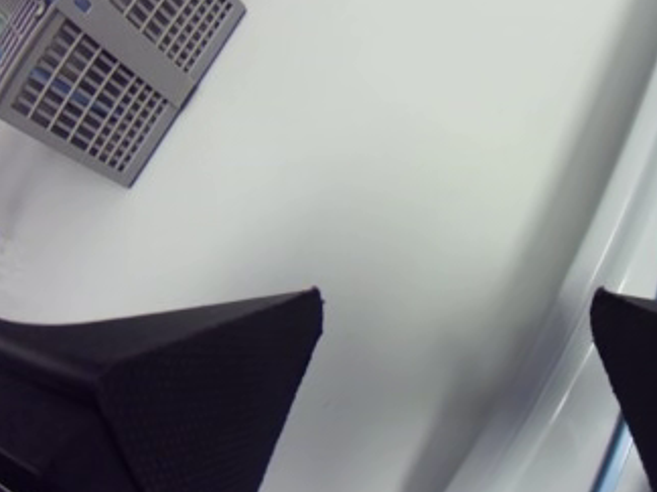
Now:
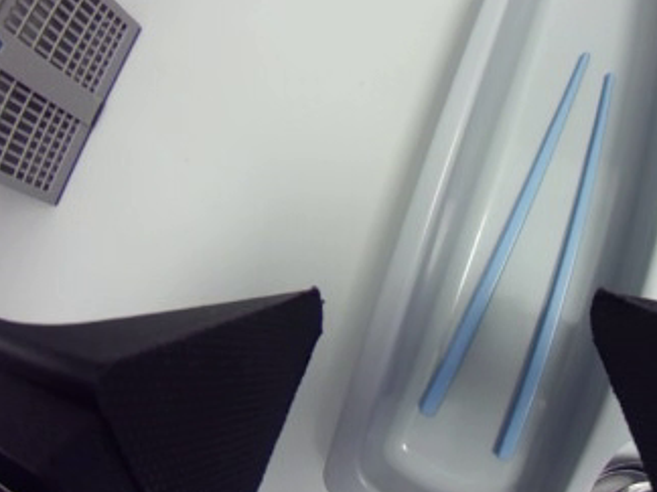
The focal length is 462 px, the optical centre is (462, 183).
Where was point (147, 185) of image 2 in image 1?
[238, 182]
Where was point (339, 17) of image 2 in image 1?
[477, 34]
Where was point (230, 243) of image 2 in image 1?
[331, 264]
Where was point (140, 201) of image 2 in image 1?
[228, 199]
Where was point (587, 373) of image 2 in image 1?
out of view
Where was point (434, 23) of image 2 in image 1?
[582, 57]
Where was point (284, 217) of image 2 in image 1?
[399, 246]
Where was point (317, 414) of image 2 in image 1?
[405, 460]
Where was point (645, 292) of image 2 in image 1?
out of view
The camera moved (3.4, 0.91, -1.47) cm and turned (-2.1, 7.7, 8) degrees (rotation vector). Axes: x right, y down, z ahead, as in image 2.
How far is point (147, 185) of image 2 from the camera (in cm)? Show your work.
Same point in image 1: (238, 182)
Lens distortion: too large to triangulate
Depth: about 21.9 cm
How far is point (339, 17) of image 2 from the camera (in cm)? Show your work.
Same point in image 1: (477, 34)
Lens distortion: too large to triangulate
Depth: about 23.8 cm
